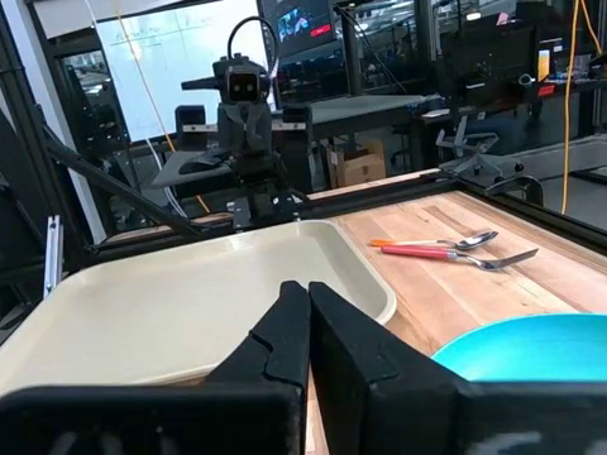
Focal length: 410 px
- camera to pixel (x=529, y=145) longer than camera to pixel (x=139, y=41)? (yes/no)
- yes
- For this image, determine the depth of pixel (x=606, y=297). Answer in feet.
- 1.4 feet
- Work out how far pixel (x=22, y=225) is from the camera's viewpoint. Answer in feet.
- 8.4 feet
- please estimate depth for pixel (x=505, y=243)
Answer in feet.
- 1.8 feet
- If you measured straight from pixel (x=505, y=243) to pixel (x=529, y=145) with a ruler, what would you get in feet?
- 11.7 feet
- At what distance from the camera does pixel (x=335, y=108) appear in feet?
- 4.7 feet
- what depth is pixel (x=568, y=195) at
Answer in feet.
- 10.0 feet
- What is the true 3D distance from pixel (x=606, y=297) to pixel (x=335, y=108) in feet?
- 3.8 feet
